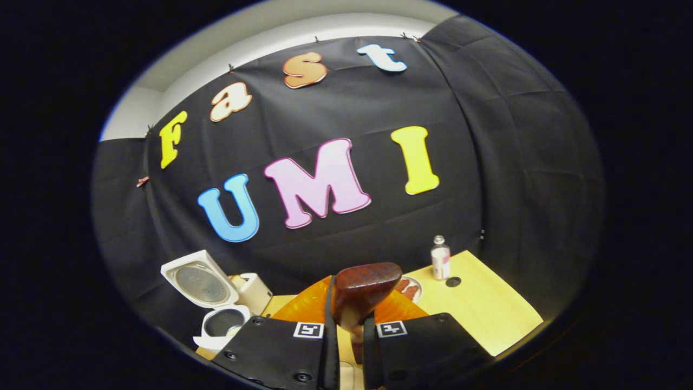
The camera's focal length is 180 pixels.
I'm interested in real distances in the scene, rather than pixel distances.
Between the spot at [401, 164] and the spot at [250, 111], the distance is 0.697 metres.
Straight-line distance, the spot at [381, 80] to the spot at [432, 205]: 0.683 metres.
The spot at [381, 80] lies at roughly 0.603 metres from the camera.
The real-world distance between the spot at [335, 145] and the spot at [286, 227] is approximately 0.409 metres.
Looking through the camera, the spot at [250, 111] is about 0.570 metres away.
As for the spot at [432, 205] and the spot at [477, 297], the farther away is the spot at [432, 205].
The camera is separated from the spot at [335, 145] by 0.627 metres.
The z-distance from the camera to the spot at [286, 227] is 0.655 metres.
